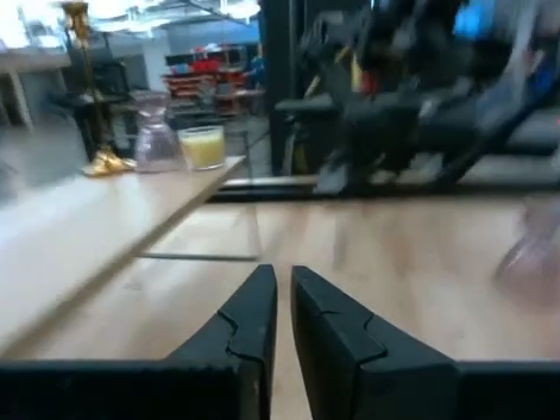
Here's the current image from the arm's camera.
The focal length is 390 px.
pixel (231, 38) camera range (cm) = 389
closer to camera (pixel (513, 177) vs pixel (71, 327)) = pixel (71, 327)
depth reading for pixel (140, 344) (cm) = 38
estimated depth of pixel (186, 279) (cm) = 50
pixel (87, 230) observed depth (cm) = 29
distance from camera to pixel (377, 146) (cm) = 74
